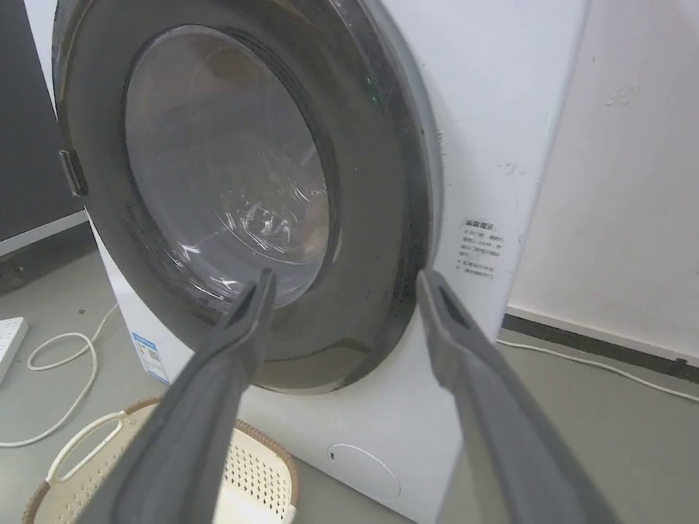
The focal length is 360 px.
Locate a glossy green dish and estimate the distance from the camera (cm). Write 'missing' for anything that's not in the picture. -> missing
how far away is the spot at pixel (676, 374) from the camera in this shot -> 76.6 centimeters
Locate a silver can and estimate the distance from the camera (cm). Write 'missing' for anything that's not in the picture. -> missing
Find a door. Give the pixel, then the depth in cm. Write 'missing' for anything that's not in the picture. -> (375, 181), 24.9 centimeters
